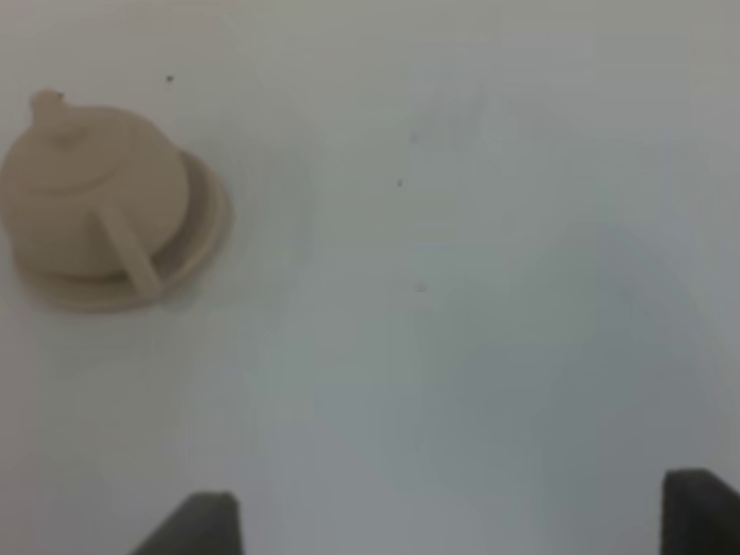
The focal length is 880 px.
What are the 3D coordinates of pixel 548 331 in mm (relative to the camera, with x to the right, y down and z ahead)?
(87, 26, 425)

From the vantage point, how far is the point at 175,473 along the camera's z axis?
15.94 inches

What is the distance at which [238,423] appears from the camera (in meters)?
0.417

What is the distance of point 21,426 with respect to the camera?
16.86 inches

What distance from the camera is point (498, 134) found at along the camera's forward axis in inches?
19.86

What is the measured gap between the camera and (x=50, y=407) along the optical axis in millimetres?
433

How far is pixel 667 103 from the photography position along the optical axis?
501mm

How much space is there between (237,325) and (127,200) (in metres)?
0.083

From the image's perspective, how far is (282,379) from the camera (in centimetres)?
42.9

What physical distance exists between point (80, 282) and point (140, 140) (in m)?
0.080

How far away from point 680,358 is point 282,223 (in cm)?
21.9

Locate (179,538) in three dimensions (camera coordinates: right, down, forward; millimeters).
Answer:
(-22, 30, 102)

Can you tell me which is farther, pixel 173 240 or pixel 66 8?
pixel 66 8

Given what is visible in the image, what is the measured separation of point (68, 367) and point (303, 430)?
0.412 feet

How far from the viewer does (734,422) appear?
15.21 inches

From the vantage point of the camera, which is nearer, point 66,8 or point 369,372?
point 369,372

